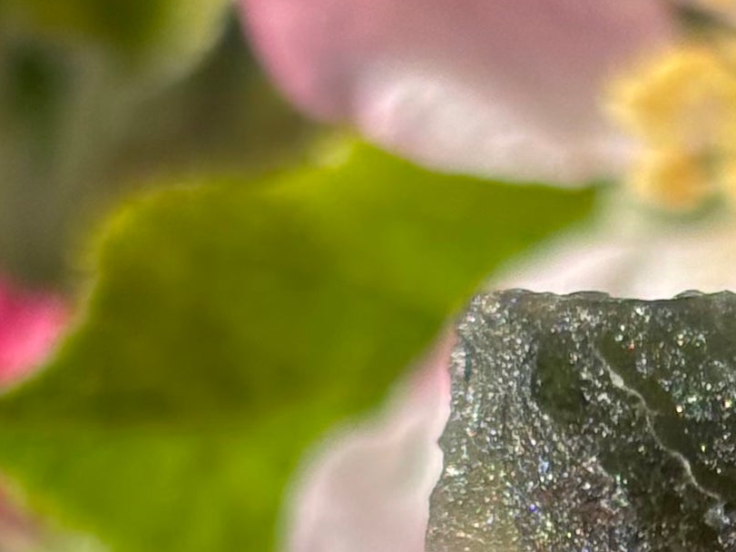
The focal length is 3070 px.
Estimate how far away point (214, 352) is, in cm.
8.3
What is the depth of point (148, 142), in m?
0.098
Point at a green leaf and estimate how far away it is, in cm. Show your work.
Location: (240, 355)
Edges: (39, 514), (474, 180)
Apparent size = sqrt((474 - 39)^2 + (514 - 180)^2) = 548 px
Actual size ≈ 1.5 cm
Depth = focal length * actual size / apparent size = 3070 * 1.5 / 548 = 8.4 cm
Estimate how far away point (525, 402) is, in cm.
6.8
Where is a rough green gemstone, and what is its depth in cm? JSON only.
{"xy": [703, 516], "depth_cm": 6.7}
